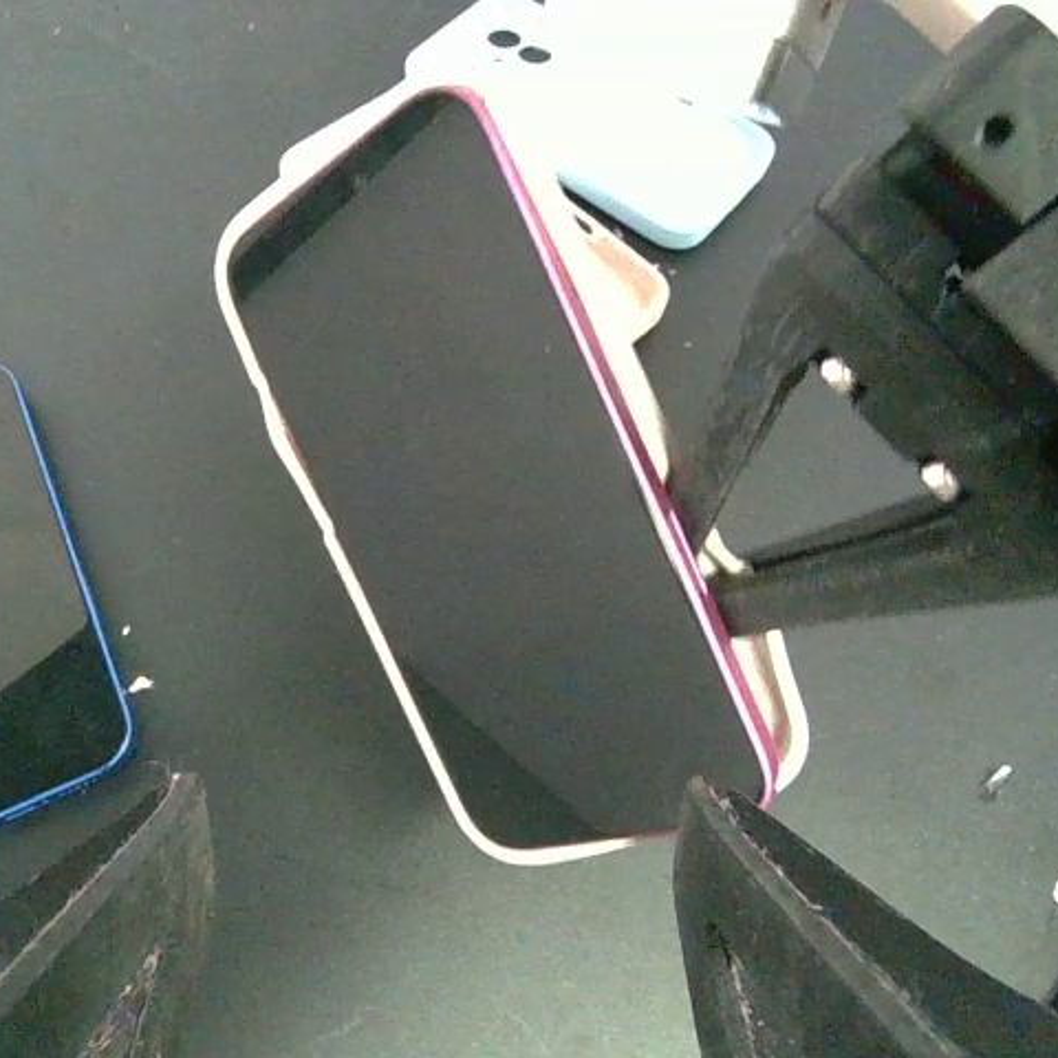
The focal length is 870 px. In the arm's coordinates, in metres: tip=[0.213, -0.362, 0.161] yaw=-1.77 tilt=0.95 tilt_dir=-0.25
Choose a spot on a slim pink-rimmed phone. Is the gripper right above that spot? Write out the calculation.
Slim pink-rimmed phone: at (452, 417)
Where the gripper would land: (404, 937)
Error right in the picture ≈ 0.004 m
Error up in the picture ≈ 0.080 m
Picture right, in the arm's axes = (cos(yaw), sin(yaw)) = (cos(-1.77), sin(-1.77)) = (-0.198, -0.980)
Picture up, in the arm's axes = (-sin(yaw), cos(yaw)) = (0.980, -0.198)
Move = error right · picture right + error up · picture up = 0.004 · (-0.198, -0.980) + 0.080 · (0.980, -0.198) = (0.078, -0.020) m
Goal = tip + move = (0.213, -0.362) + (0.078, -0.020) = (0.291, -0.382) m
Distance to move = √(0.078² + (-0.020)²) = 0.081 m
Lined up (within 0.02 m)? 0.081 ≥ 0.02, so no
